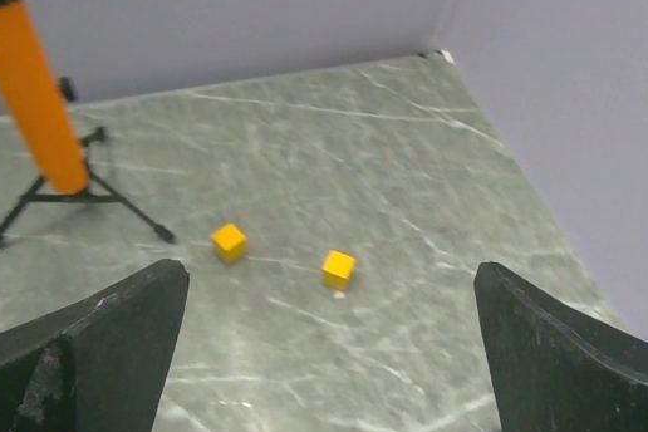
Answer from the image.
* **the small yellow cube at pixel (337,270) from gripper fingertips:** 38.5 cm
